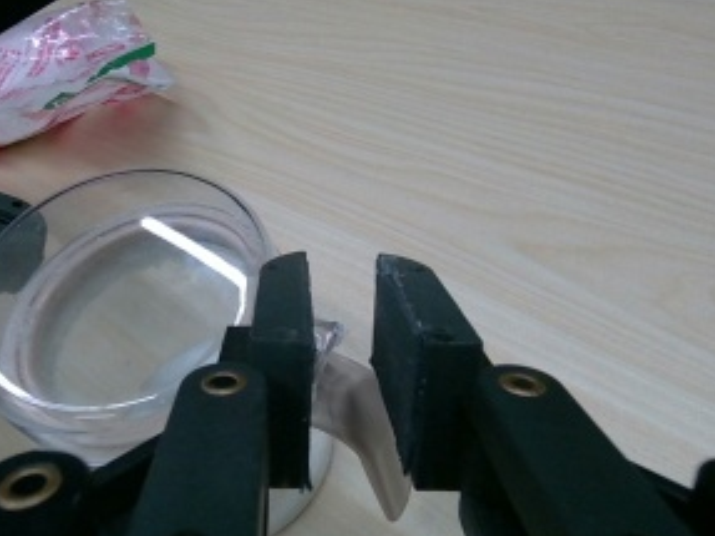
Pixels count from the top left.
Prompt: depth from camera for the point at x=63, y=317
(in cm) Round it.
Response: ~14 centimetres

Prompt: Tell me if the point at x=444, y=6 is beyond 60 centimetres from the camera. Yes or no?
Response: no

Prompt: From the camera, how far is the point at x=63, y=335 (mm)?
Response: ~138 millimetres

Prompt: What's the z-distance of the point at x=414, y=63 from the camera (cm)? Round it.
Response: ~35 centimetres

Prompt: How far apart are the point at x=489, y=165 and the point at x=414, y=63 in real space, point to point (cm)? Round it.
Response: ~11 centimetres

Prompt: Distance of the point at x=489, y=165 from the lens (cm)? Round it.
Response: ~29 centimetres

